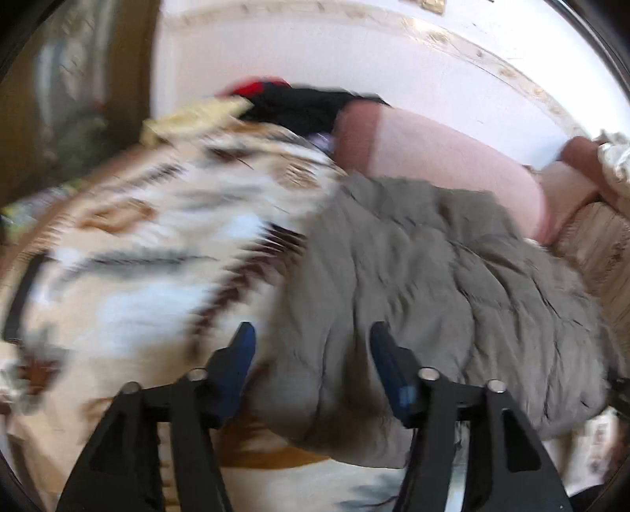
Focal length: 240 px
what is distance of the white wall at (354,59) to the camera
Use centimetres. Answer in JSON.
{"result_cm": 62}
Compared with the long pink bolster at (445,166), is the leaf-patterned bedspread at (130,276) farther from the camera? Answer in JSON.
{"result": false}
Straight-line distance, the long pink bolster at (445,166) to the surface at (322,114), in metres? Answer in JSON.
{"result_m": 0.39}
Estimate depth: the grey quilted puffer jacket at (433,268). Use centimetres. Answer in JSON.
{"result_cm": 19}
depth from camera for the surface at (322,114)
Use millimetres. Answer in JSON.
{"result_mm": 637}
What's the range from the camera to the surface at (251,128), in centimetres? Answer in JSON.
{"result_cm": 60}
